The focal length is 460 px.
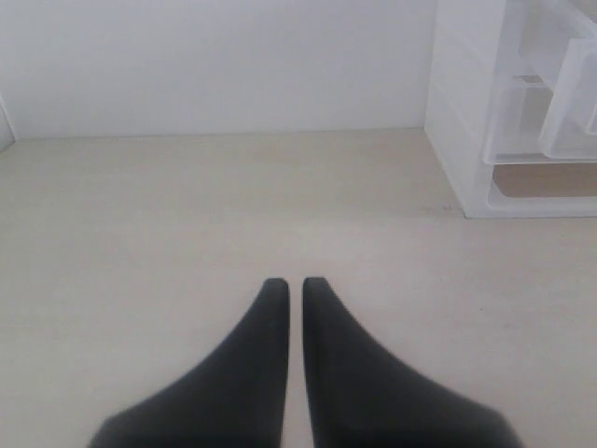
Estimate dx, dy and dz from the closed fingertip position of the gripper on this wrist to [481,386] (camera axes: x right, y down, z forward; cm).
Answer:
(10.8, 7.7, 15.6)

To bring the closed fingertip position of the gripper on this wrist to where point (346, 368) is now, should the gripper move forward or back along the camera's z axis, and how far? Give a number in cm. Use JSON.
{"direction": "back", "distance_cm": 5.0}

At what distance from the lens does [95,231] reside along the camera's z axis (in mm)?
427

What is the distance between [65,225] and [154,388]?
0.22m

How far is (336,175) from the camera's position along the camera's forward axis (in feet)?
1.65

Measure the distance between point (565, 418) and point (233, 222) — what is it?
0.29m

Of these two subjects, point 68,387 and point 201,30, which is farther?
point 201,30

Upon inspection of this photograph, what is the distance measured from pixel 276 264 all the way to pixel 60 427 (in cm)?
18.1

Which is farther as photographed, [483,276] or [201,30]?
[201,30]

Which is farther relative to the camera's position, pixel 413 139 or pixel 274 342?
pixel 413 139

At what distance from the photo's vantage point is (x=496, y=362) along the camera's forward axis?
0.29m

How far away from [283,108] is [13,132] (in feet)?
1.17

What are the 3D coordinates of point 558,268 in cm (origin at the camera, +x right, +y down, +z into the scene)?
(20.4, 5.1, 36.2)

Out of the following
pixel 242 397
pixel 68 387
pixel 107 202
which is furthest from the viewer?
pixel 107 202

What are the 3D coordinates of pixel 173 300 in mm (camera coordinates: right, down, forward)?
(-93, 73, 347)

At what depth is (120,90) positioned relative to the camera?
57.5 centimetres

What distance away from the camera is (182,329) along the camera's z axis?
0.32 m

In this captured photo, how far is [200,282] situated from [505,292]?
0.23 meters

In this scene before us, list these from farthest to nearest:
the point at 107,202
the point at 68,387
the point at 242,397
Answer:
the point at 107,202 → the point at 68,387 → the point at 242,397

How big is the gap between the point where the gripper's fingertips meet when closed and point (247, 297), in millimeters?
235

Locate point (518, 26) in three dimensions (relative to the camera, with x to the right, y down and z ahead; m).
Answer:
(0.166, -0.132, 0.348)

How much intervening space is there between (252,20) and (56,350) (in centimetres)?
39.5

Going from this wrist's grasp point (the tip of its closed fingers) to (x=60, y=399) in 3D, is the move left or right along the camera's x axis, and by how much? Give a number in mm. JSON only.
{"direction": "left", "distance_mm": 143}

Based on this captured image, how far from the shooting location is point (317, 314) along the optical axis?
0.307 ft

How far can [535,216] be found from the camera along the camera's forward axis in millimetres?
423

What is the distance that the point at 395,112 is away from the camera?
58.6 cm

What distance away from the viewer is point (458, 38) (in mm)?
451
